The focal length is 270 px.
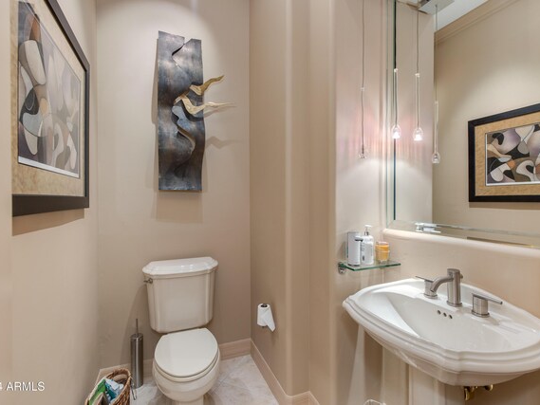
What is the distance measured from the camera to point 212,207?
6.98 ft

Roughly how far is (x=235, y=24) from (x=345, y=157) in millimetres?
1577

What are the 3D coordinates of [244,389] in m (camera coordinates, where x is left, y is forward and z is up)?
(0.17, 1.81, -1.25)

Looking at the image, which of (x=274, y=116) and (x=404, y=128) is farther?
(x=274, y=116)

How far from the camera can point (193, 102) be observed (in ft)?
6.65

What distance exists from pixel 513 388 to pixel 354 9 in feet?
5.82

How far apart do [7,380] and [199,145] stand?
1.64 metres

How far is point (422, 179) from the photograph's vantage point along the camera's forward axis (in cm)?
135

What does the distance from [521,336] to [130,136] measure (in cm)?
228

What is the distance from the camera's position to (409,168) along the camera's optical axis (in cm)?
141

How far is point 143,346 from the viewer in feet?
6.41

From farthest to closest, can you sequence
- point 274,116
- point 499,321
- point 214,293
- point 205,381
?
1. point 214,293
2. point 274,116
3. point 205,381
4. point 499,321

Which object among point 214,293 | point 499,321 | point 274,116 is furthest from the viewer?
point 214,293

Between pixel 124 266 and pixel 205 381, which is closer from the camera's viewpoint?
pixel 205 381

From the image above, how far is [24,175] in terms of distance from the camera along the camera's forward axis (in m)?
0.83

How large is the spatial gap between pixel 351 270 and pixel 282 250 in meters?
0.42

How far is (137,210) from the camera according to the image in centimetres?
197

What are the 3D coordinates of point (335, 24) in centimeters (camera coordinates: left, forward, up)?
(-33, 133, 89)

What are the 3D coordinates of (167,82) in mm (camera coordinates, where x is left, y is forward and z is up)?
(732, 1963, 866)

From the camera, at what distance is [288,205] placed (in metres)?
1.53

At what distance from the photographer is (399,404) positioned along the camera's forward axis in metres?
1.35

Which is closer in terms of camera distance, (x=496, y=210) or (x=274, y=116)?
(x=496, y=210)

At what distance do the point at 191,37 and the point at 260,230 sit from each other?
5.11 feet
